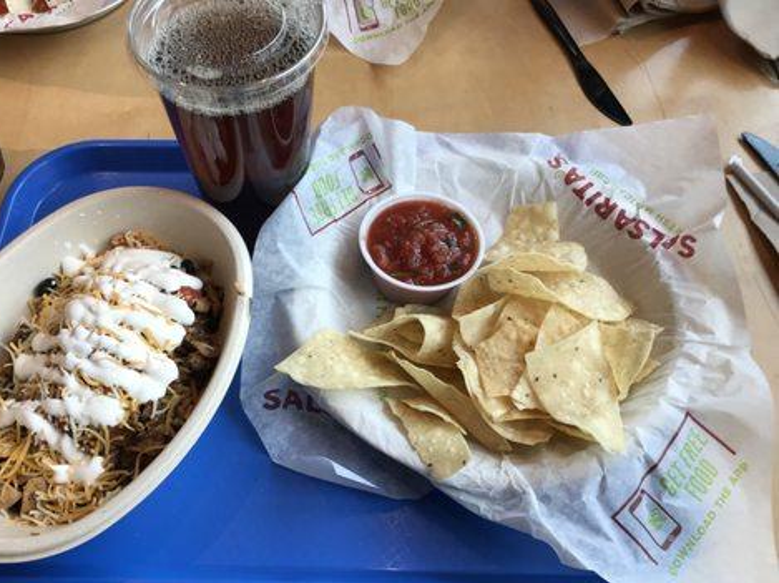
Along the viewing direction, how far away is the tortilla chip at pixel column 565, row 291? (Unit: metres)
Roughly 0.595 metres
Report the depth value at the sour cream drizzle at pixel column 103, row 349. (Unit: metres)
Roughly 0.535 metres
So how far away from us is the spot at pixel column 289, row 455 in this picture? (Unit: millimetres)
Roughly 566 millimetres
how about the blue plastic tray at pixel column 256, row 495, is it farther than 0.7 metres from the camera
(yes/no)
No
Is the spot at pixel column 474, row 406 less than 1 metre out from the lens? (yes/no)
Yes
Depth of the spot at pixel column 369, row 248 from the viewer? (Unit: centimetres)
Roughly 63.2 centimetres
